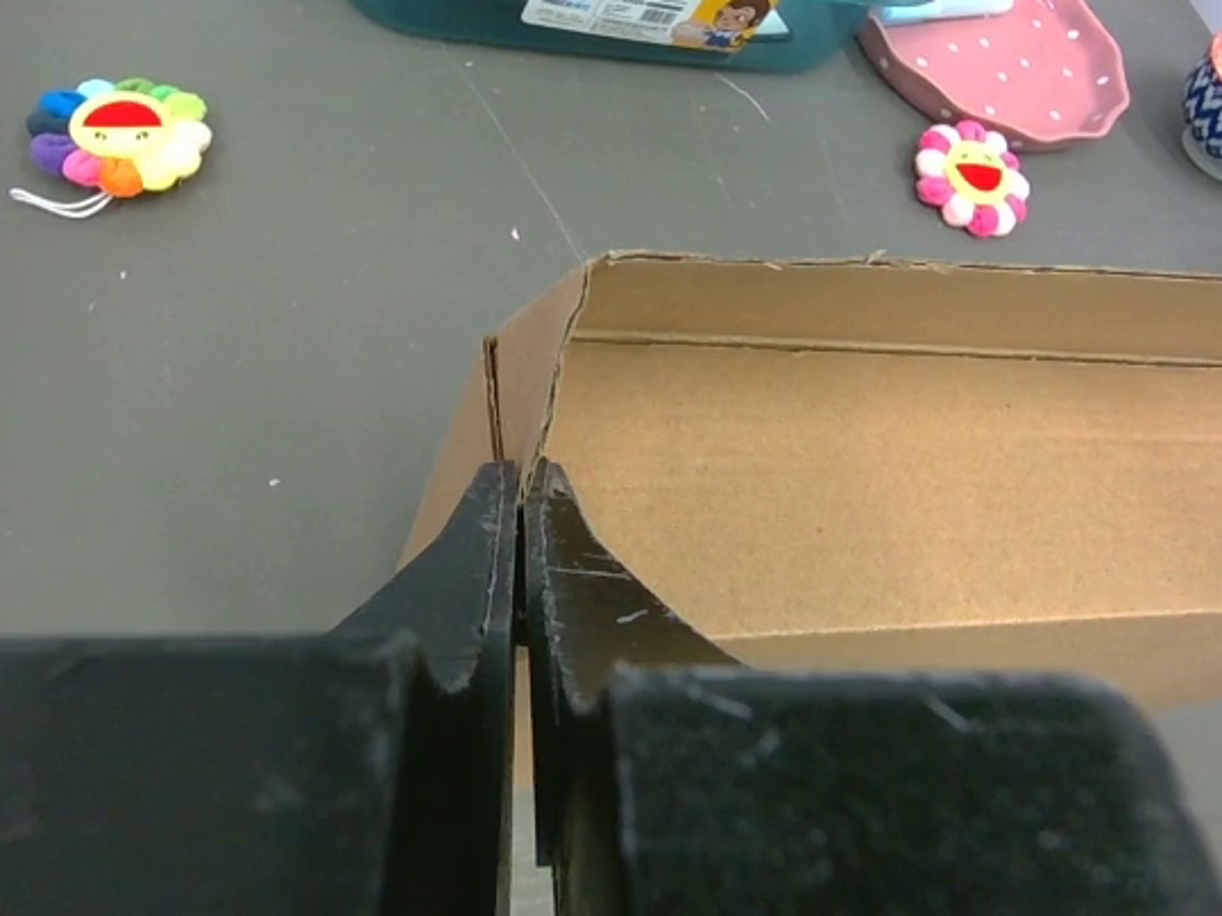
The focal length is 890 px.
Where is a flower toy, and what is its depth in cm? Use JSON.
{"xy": [134, 134], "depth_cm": 36.1}
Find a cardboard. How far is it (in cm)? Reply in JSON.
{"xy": [855, 463], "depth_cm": 17.3}
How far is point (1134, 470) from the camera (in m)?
0.185
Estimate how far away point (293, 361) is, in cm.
35.3
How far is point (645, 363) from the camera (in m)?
0.177
